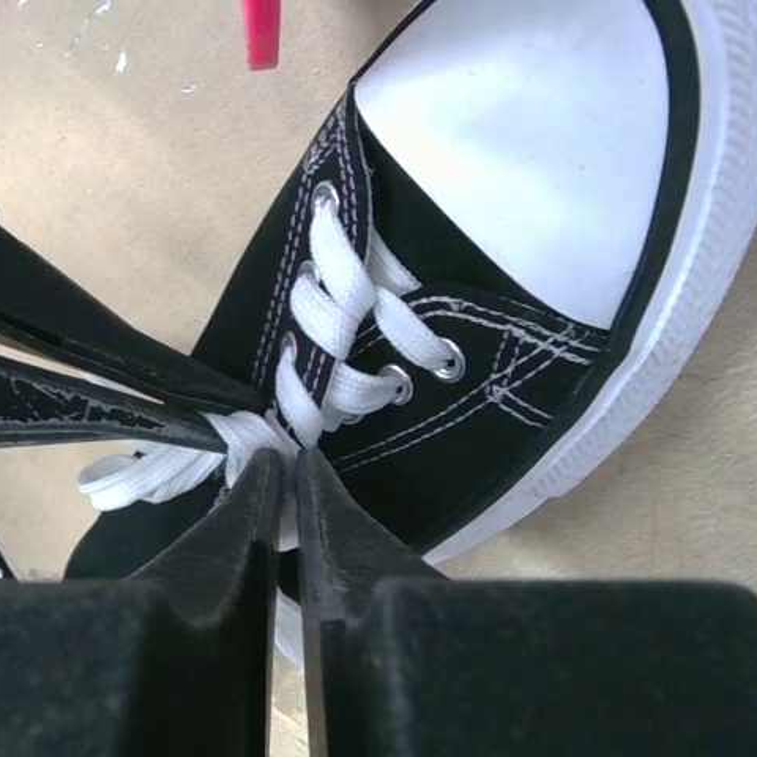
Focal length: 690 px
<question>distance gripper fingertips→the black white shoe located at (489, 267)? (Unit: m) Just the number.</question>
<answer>0.058</answer>
